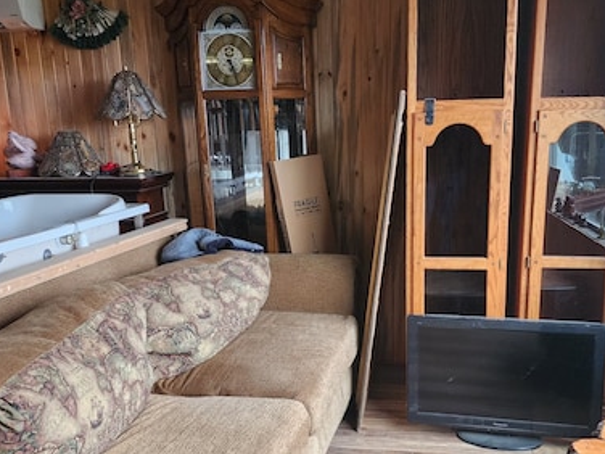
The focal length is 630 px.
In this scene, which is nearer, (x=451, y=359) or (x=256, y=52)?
(x=451, y=359)

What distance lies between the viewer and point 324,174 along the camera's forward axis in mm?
3348

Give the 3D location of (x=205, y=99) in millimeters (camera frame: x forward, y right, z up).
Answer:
(3230, -476, 626)

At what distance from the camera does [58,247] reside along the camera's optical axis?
88.8 inches

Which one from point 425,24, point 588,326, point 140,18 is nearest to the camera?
point 588,326

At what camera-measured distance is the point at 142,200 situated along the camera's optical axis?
10.9ft

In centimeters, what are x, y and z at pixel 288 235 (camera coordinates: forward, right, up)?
(320, -7, -5)

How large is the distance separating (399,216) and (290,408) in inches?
62.3

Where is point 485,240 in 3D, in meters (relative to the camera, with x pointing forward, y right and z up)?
(2.71, 0.79, -0.06)

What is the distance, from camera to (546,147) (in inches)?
98.5

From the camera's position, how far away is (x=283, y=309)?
2.92 meters

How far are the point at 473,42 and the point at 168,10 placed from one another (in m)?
1.49

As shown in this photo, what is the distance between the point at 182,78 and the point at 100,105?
20.6 inches

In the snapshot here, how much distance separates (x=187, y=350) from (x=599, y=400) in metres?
1.57

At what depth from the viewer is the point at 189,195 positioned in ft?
11.7

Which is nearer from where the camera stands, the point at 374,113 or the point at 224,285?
the point at 224,285

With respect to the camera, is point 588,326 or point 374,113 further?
point 374,113

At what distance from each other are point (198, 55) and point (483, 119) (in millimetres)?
1437

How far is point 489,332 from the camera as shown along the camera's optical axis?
246 cm

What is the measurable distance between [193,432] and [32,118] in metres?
2.59

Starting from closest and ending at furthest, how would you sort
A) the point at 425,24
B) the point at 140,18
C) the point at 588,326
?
the point at 588,326 < the point at 425,24 < the point at 140,18

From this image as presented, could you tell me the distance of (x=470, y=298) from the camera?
2709mm

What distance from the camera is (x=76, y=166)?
11.2ft
